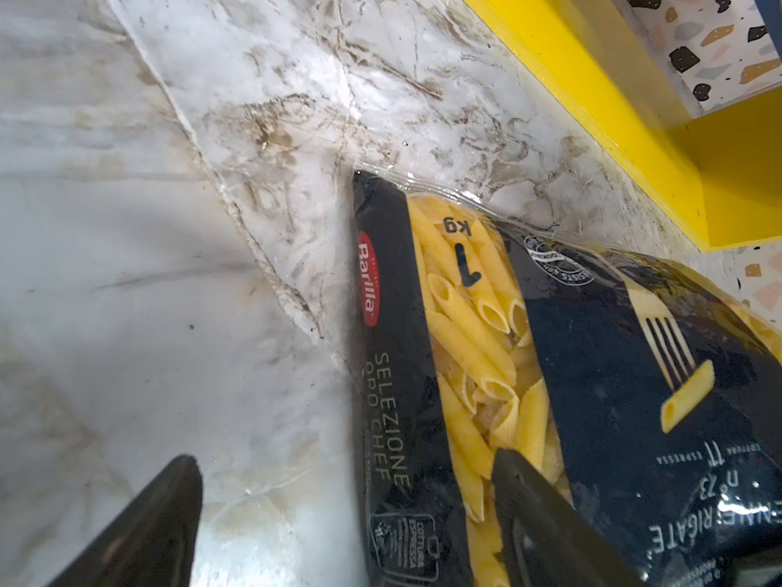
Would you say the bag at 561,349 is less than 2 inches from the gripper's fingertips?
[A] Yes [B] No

[B] No

